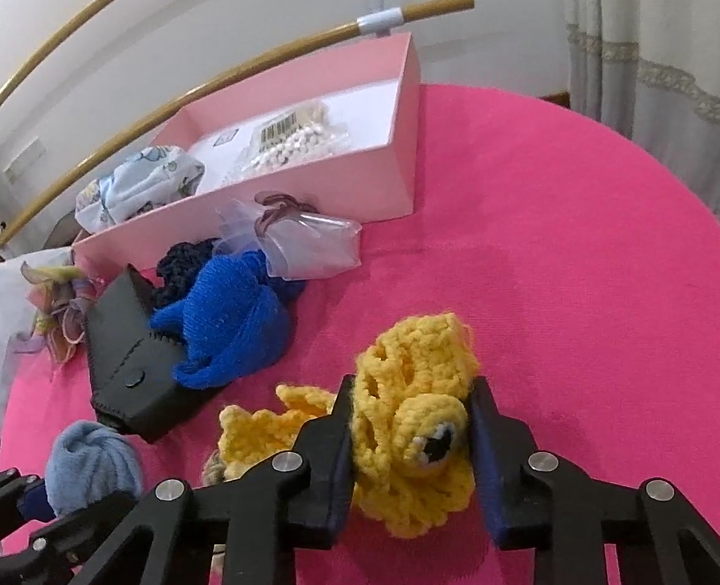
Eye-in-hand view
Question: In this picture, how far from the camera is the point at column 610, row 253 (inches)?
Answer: 5.9 inches or so.

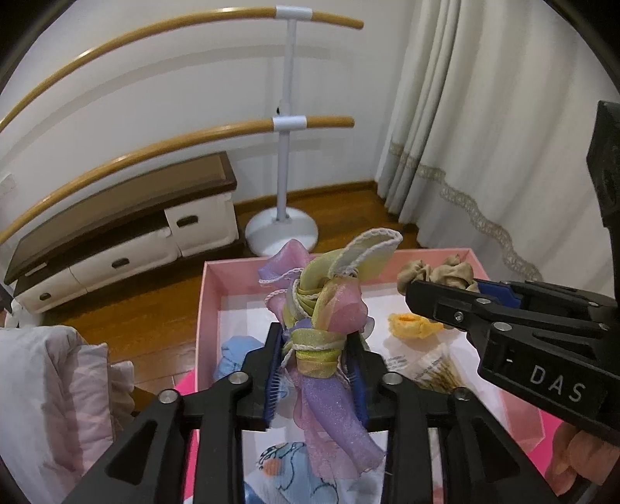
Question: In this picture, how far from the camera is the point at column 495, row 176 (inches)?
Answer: 28.9 inches or so.

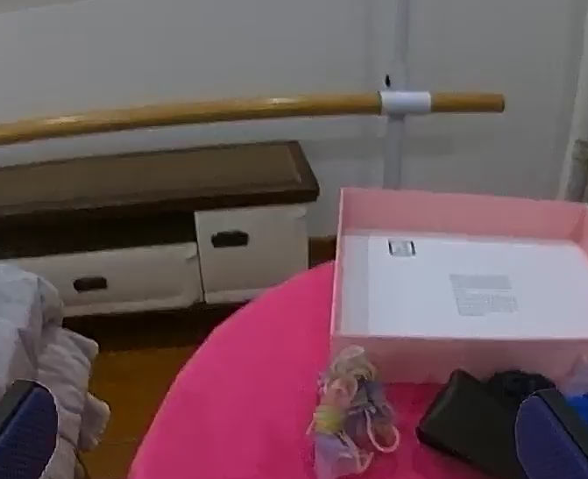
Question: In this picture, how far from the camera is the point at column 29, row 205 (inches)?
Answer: 49.9 inches or so.

